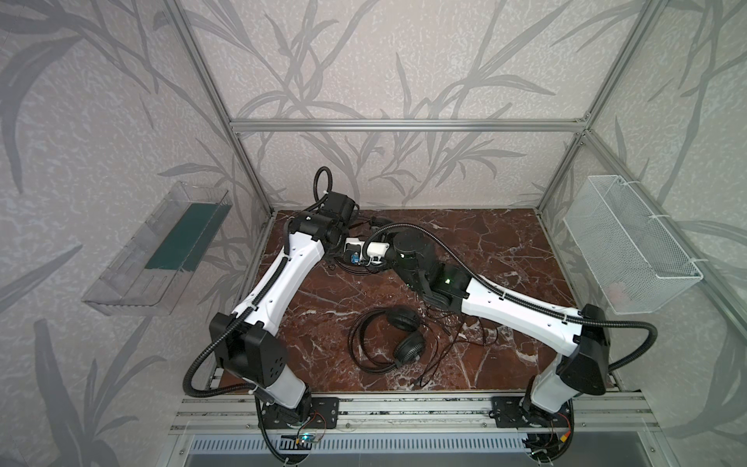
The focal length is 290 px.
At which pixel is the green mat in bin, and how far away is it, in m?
(197, 227), 0.678 m
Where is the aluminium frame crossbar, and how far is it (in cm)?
(238, 127), 95.6 cm
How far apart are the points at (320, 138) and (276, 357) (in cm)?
78.1
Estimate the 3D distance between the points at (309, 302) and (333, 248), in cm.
42.2
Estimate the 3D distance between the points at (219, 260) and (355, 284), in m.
0.457
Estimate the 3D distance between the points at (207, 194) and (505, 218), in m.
1.101
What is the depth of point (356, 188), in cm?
120.9
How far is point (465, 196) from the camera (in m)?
1.239
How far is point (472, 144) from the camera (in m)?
1.054
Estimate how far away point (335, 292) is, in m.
0.984
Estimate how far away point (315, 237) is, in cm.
53.3
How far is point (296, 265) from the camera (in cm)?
50.0
